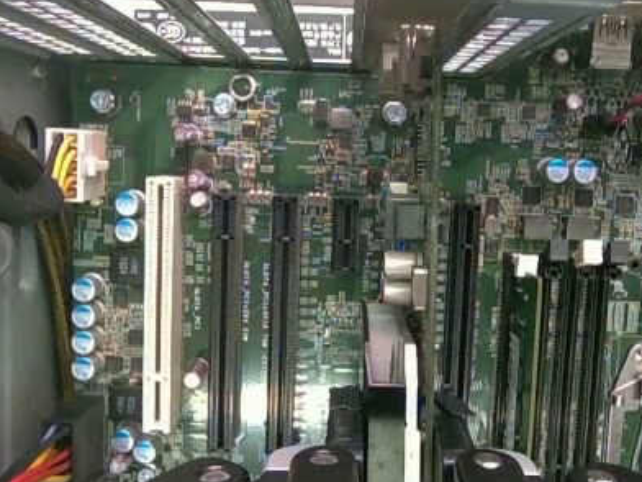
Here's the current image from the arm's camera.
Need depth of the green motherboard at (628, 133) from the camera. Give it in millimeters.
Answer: 216 millimeters
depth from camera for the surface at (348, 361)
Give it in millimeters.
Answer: 232 millimeters
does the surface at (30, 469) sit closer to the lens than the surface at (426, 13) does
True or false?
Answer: false
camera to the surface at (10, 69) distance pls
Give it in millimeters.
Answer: 197 millimeters
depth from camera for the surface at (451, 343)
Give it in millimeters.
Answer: 227 millimeters
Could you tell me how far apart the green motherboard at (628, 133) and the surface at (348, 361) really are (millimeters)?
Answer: 127 millimeters
